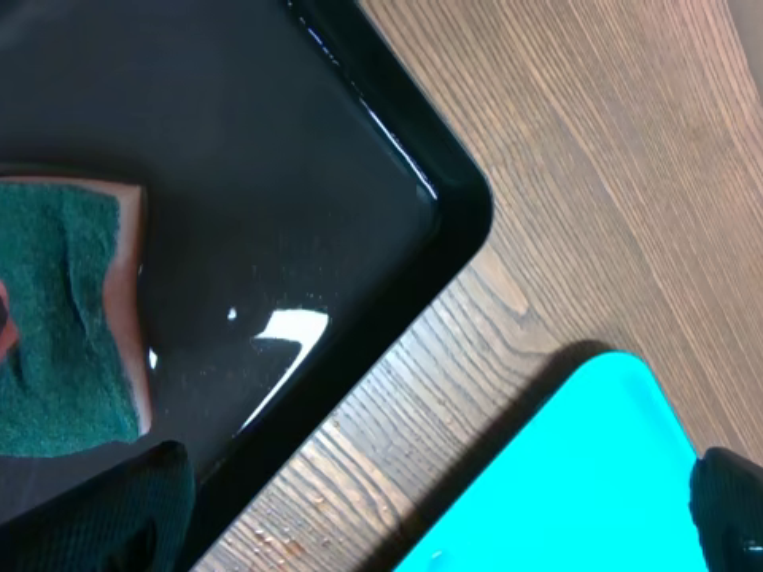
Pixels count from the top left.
- What forward advance puts the fingertips level with the light blue plate at (574, 506)? Tell me briefly.
- 6.6 in from the fingertips.
- Is the closest approach of the TCP's axis to the black tray at (242, 104) within 2 in? (Y/N)
- N.
- how much sideways and how much vertical for the gripper to target the sponge at (48, 231)
Tell me briefly.
- Move 4.9 in left and 0.7 in up.
- how far forward along the approach axis is the sponge at (48, 231) relative to the finger tips
Tell me briefly.
- Around 3.2 in forward.
- Vertical misalignment, gripper frame, to the light blue plate at (574, 506): how much and which way? Tell me briefly.
- Around 7.9 in down, I think.
- Give me the depth of the black tray at (242, 104). Tell me briefly.
- About 8.2 in.
